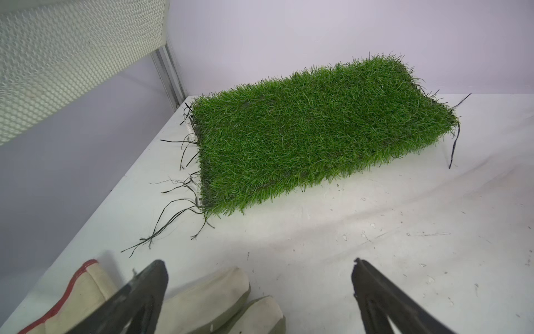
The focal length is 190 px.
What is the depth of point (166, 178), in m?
0.27
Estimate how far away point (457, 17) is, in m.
0.31
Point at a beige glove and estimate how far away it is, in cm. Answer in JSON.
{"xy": [202, 298], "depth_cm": 13.9}
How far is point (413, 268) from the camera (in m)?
0.16
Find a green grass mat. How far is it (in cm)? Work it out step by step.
Location: (303, 135)
Opposite edges: (198, 160), (424, 93)
Size in the image = sqrt((424 - 198)**2 + (160 - 93)**2) = 236 px
Actual size ~ 33.4 cm
Distance = focal length * actual size / size in the image = 190 * 33.4 / 236 = 26.9 cm
